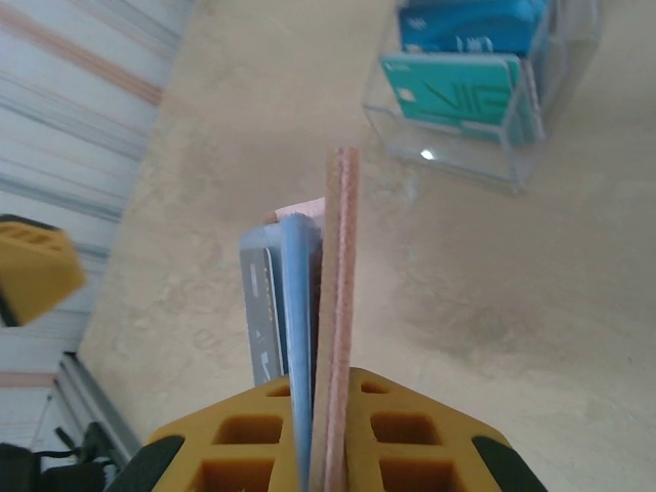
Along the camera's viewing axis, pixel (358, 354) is 28 centimetres out.
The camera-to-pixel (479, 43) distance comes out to 21 centimetres.
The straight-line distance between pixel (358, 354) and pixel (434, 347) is 6 centimetres.
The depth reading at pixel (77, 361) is 64 centimetres.
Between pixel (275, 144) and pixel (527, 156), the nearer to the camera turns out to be pixel (527, 156).
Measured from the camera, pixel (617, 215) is 19 centimetres away.
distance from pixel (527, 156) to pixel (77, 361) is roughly 70 centimetres
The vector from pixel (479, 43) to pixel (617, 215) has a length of 11 centimetres.
